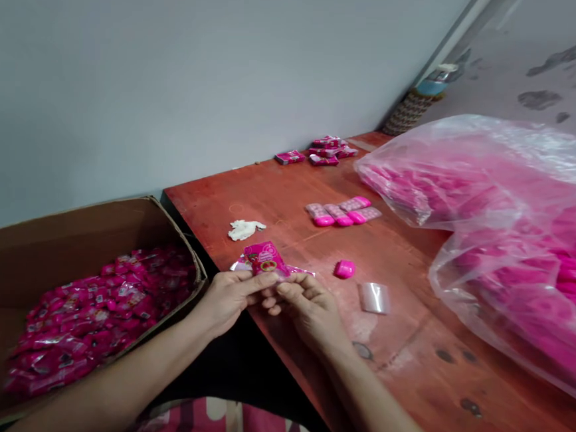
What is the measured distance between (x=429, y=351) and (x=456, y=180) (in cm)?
40.6

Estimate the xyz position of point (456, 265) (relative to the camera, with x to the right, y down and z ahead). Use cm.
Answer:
(27.9, 11.3, 43.6)

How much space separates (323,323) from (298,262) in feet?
0.476

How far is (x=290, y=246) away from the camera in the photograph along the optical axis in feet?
1.335

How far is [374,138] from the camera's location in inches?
31.54

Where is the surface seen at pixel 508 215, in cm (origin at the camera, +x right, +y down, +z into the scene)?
(32.8, -0.2, 40.6)

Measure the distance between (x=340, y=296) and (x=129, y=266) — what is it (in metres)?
0.579

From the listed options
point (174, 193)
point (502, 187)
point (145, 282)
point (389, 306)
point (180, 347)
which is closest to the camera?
point (180, 347)

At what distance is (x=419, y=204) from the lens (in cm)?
50.2

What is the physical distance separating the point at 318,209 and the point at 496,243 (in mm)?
285

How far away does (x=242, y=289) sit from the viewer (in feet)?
0.803

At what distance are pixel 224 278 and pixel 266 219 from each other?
0.683 ft

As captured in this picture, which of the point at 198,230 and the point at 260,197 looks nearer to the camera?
the point at 198,230

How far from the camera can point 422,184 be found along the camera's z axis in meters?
0.523

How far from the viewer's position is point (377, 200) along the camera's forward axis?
547mm

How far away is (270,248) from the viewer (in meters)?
0.286

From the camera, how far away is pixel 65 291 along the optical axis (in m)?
0.493

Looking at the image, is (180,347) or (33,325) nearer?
(180,347)

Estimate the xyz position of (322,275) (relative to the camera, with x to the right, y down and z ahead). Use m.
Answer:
(0.053, 0.135, 0.378)

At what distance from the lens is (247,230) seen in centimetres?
40.4

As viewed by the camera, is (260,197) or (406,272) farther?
(260,197)

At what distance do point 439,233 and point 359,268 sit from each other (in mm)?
220

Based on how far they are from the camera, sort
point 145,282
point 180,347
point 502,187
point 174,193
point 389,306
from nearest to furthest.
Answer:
point 180,347 → point 389,306 → point 502,187 → point 174,193 → point 145,282
